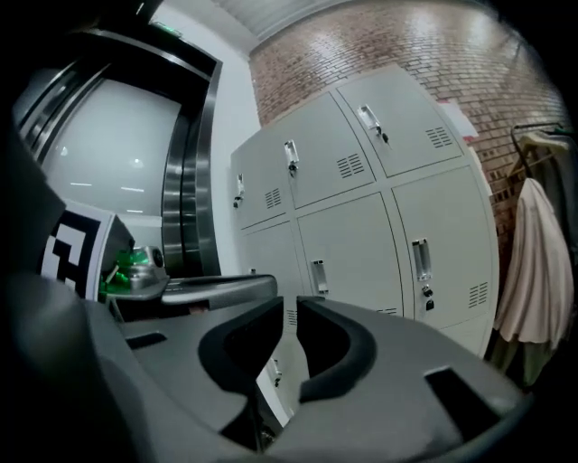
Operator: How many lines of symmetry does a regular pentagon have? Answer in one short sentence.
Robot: A regular pentagon has five lines of symmetry.
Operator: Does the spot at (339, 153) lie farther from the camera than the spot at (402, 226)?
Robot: Yes
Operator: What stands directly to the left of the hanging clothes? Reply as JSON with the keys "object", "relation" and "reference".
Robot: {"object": "lockers", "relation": "left of", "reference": "hanging clothes"}
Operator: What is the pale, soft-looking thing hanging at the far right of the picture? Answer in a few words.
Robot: a piece of clothing or cloth
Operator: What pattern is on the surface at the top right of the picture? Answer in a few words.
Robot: a brick pattern
